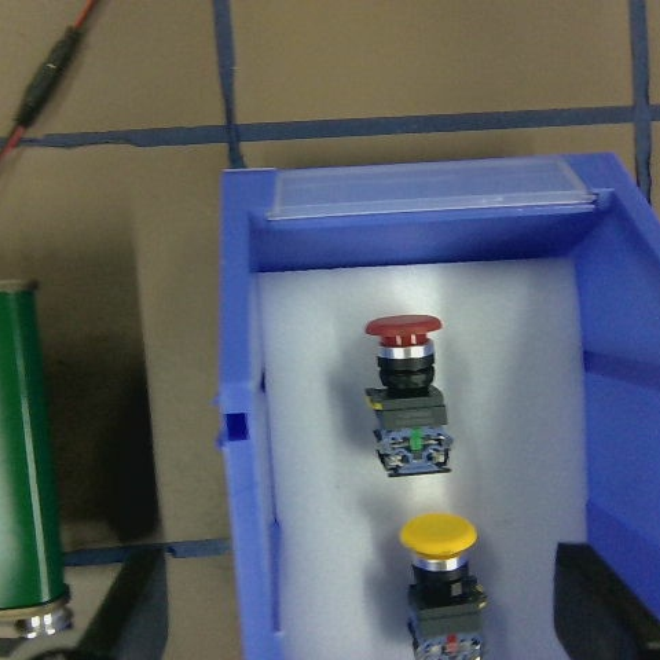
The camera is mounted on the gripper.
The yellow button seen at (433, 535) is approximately 4.0cm in width.
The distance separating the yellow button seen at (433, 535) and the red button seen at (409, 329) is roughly 11.2cm.
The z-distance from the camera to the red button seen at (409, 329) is 32.5cm.
